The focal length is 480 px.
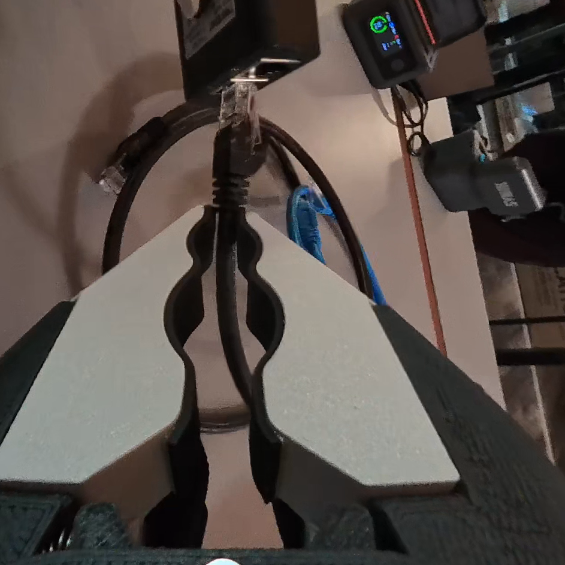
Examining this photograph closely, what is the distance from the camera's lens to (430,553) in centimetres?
6.1

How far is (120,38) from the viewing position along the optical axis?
0.670 ft

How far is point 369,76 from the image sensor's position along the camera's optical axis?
0.419 meters

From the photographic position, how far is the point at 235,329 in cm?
15.2

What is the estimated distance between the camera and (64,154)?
0.573 feet

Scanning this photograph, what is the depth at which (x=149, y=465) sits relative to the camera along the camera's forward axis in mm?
68

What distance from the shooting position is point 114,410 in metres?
0.073

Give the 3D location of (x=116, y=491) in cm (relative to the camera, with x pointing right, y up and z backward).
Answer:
(-2.3, -2.8, -6.5)

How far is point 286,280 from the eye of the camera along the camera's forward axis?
0.103 meters

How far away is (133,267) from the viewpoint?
104 mm
